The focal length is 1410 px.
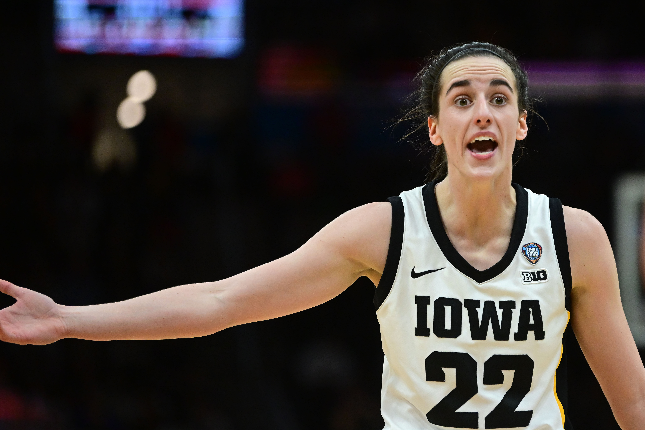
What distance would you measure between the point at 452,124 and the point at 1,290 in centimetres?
156

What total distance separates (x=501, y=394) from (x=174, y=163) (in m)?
11.6

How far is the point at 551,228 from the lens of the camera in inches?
182

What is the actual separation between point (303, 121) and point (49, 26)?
316 centimetres

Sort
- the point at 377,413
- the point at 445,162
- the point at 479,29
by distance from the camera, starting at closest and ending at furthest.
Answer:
1. the point at 445,162
2. the point at 377,413
3. the point at 479,29

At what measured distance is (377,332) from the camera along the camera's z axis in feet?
49.4

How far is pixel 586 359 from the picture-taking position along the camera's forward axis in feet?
17.0

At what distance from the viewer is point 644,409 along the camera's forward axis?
181 inches

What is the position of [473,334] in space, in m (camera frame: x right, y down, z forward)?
(0.47, 0.37, 4.43)

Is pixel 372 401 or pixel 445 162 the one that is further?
pixel 372 401

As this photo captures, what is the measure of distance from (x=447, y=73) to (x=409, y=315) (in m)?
0.92

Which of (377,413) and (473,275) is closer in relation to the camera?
(473,275)

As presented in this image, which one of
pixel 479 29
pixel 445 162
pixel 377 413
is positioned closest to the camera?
pixel 445 162

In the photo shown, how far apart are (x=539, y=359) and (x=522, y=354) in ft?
0.21

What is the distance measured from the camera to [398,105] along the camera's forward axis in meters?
15.1

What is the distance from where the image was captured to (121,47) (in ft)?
53.4

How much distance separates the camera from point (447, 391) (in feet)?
14.5

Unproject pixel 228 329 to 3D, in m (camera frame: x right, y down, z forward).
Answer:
(-0.99, 1.22, 15.00)

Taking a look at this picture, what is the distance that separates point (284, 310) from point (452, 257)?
1.90 feet

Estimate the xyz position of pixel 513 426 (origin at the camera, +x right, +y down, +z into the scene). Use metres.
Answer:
(0.59, 0.65, 4.36)

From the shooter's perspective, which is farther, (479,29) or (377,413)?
(479,29)

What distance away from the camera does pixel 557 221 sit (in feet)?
15.2

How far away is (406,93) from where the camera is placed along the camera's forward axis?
15.2 metres
